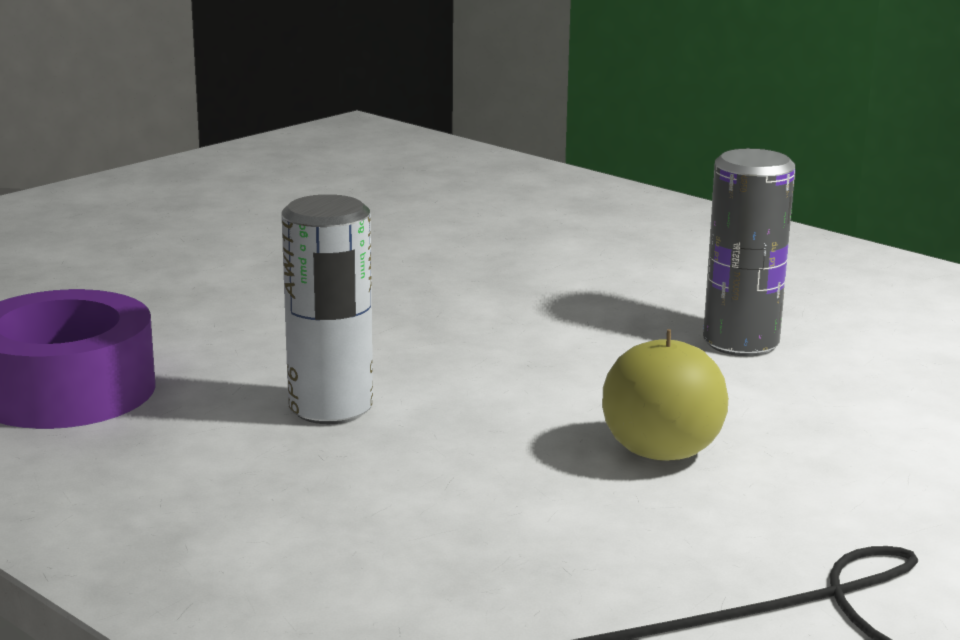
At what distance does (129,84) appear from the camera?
3920 mm

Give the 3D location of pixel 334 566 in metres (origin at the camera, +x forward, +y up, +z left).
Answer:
(0.829, -0.128, 0.075)

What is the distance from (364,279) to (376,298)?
0.228 meters

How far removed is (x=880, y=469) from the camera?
3.082ft

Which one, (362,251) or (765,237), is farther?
(765,237)

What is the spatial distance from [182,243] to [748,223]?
48.5 centimetres

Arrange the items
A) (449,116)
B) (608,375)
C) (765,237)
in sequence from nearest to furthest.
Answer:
(608,375)
(765,237)
(449,116)

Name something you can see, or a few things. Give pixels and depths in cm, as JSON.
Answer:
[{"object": "can", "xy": [748, 251], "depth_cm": 106.4}]

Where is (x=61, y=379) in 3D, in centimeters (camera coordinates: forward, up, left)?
(96.7, -3.6, 25.2)

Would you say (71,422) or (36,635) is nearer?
(36,635)

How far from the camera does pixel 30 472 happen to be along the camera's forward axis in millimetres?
923

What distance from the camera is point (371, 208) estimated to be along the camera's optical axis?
139.5 centimetres

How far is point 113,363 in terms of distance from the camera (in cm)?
98.1

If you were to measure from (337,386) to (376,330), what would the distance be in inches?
6.34

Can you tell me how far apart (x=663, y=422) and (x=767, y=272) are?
8.05 inches

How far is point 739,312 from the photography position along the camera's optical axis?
3.547ft

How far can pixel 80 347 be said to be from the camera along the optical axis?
3.191 feet

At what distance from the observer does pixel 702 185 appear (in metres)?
2.412
